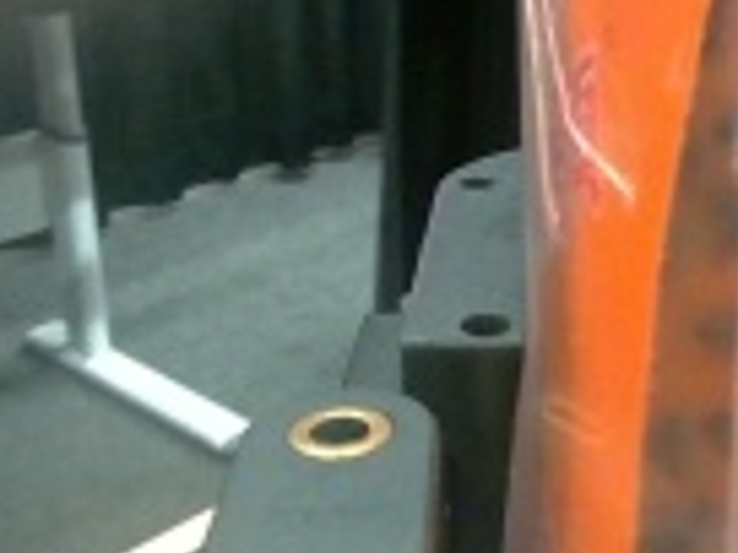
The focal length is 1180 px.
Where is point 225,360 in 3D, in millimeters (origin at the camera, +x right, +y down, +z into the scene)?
(-223, 139, 2010)

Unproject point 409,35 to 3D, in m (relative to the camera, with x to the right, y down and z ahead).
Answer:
(0.059, -0.308, 1.524)

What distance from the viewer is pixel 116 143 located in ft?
8.098

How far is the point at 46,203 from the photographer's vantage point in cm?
190.6

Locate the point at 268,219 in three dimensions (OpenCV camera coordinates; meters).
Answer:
(-0.197, -0.120, 2.585)

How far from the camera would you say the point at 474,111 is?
5.144 ft

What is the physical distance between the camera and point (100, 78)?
2.399m

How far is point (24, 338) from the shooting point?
81.90 inches

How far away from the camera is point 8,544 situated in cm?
160.8

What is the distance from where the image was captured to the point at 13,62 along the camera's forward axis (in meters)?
2.101

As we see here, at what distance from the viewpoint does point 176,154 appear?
8.457 feet

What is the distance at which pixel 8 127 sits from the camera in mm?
2137

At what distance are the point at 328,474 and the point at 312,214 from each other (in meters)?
2.561
